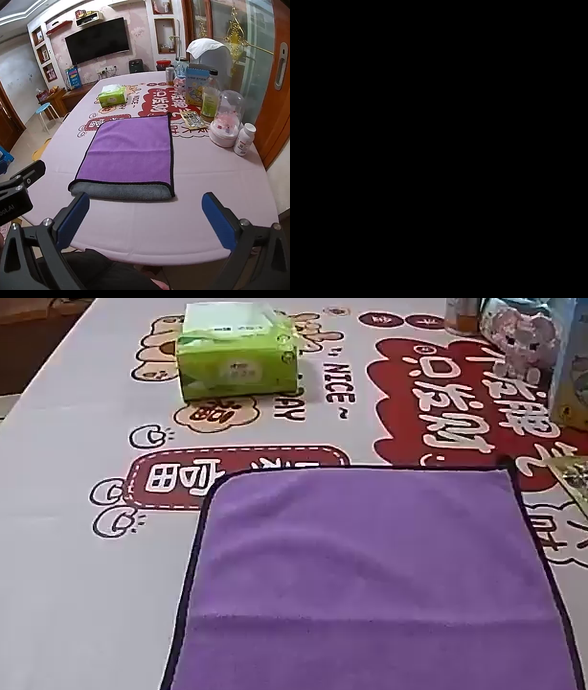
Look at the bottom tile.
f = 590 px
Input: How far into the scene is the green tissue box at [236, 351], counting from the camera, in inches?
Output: It's 24.3 in away.
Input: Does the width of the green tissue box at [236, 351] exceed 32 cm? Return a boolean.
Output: false
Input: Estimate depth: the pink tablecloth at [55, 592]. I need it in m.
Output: Estimated at 0.470 m.
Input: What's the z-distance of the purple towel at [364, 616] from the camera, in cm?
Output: Approximately 42.7 cm.
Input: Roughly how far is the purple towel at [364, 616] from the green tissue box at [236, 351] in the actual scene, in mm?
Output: 346 mm or so.
